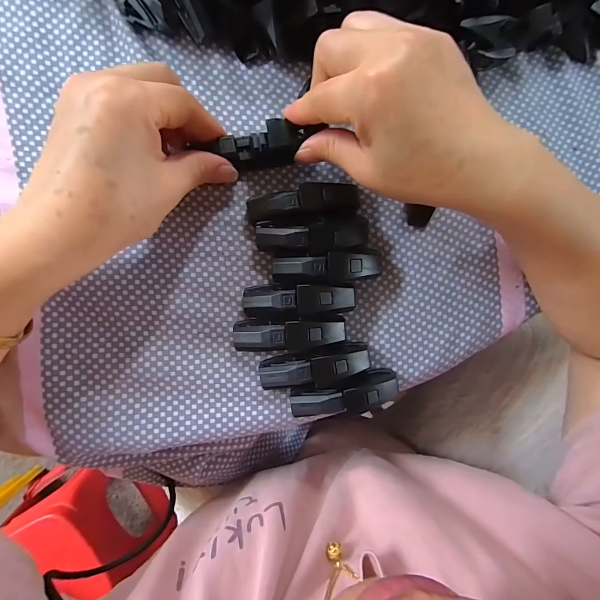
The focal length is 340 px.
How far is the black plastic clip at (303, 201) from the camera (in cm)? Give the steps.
Edge pixels: (246, 207), (358, 193)
Actual size ≈ 7.2 cm
Size in the image = sqrt((358 - 246)^2 + (207 - 193)^2) = 113 px
Distance = focal length * actual size / size in the image = 340 * 7.2 / 113 = 21.7 cm
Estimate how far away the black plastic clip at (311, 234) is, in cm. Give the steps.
Edge pixels: (255, 242), (368, 232)
Actual size ≈ 7.3 cm
Size in the image = sqrt((368 - 255)^2 + (242 - 232)^2) = 113 px
Distance = focal length * actual size / size in the image = 340 * 7.3 / 113 = 22.0 cm
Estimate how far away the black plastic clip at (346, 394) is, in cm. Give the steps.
Edge pixels: (290, 409), (397, 384)
Actual size ≈ 7.2 cm
Size in the image = sqrt((397 - 290)^2 + (409 - 384)^2) = 110 px
Distance = focal length * actual size / size in the image = 340 * 7.2 / 110 = 22.3 cm
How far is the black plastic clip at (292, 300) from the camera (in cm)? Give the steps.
Edge pixels: (242, 302), (355, 302)
Actual size ≈ 7.4 cm
Size in the image = 355 - 242 = 113 px
Distance = focal length * actual size / size in the image = 340 * 7.4 / 113 = 22.3 cm
